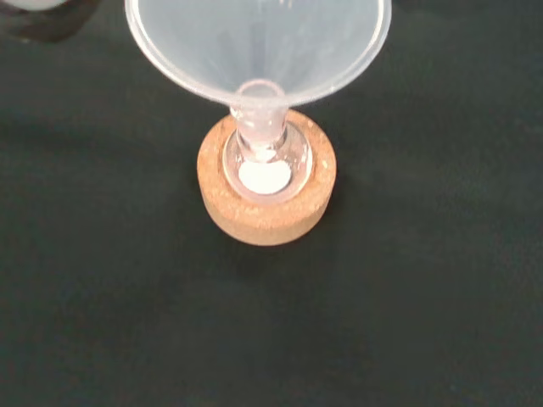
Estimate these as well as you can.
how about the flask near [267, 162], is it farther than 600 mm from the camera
No.

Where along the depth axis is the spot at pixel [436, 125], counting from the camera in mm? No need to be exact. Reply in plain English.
From where the picture was taken, the spot at pixel [436, 125] is about 341 mm away.

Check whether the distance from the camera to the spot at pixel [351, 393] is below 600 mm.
Yes.

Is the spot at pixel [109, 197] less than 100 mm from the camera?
No.

